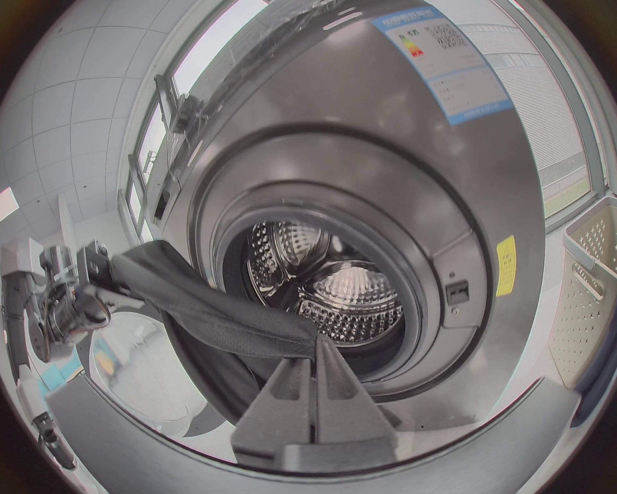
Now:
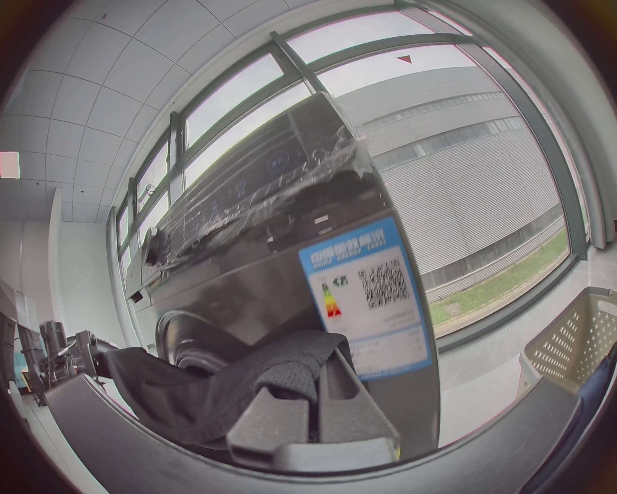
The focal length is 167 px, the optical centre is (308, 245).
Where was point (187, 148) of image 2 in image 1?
[181, 101]
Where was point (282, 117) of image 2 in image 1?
out of view
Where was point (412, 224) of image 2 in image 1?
hidden
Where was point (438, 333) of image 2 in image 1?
hidden
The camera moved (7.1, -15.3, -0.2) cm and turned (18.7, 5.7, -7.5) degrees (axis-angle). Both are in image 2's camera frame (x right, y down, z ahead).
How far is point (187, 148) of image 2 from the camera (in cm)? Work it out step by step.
Match in image 1: (181, 101)
Lens distortion: too large to triangulate
Depth ≈ 132.1 cm
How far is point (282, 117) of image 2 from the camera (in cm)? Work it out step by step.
Match in image 1: out of view, so can't triangulate
Depth ≈ 12.5 cm
